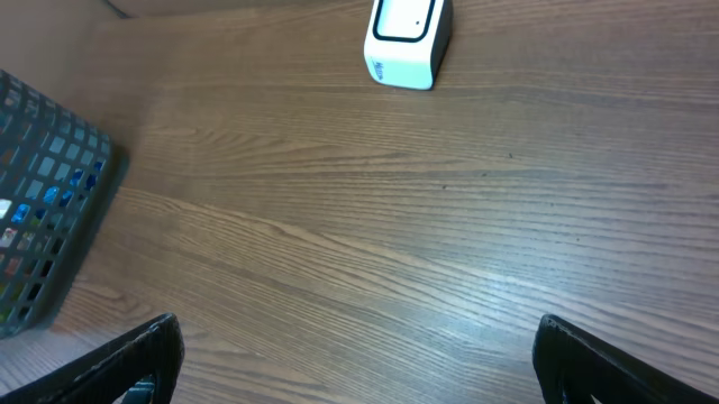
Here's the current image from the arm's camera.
- In the wrist view, how should the gripper be shifted to sit in line with the white barcode scanner at (410, 23)? Report lengths in inches. Just the number. Use signs: + is right and up.
= (+2.4, +3.3)
- How much farther forward along the gripper's axis is the white barcode scanner at (410, 23) than the fingertips? Report lengths in inches. Just the number.
= 16.0
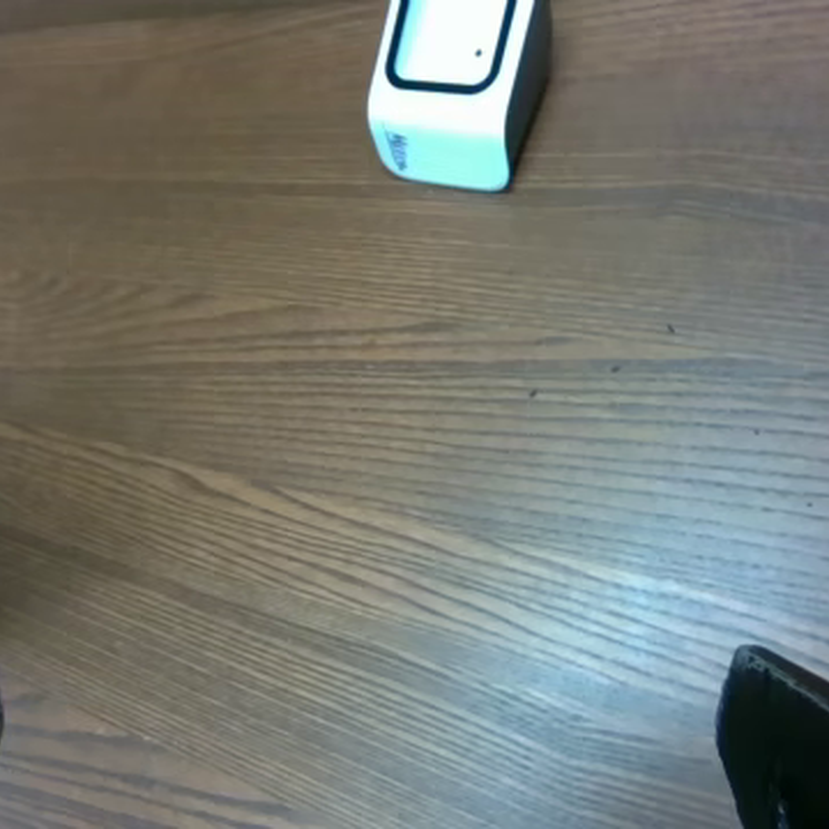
- In the wrist view, how should the gripper be shifted to sit in line with the white barcode scanner at (461, 72)? Report lengths in inches. Just the number. Count right and up as positive.
= (+2.3, +2.8)
- How much farther forward along the gripper's axis is the white barcode scanner at (461, 72) than the fingertips? Report lengths in inches. Just the number.
= 15.6
